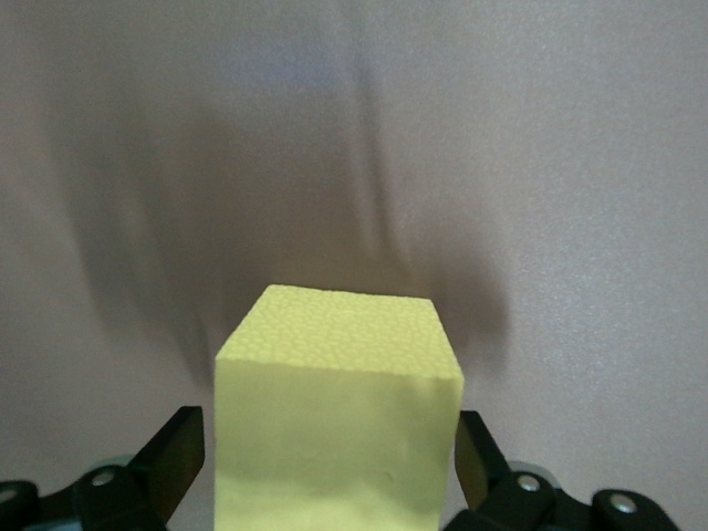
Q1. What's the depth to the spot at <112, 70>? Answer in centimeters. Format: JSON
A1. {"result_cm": 15.2}

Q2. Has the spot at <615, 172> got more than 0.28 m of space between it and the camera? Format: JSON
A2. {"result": false}

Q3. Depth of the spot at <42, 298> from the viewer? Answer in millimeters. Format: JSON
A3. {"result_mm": 182}

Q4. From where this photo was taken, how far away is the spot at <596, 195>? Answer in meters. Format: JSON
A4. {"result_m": 0.136}

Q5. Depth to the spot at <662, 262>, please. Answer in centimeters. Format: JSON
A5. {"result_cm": 13.8}

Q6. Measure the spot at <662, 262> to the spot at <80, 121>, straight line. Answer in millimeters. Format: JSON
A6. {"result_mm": 210}

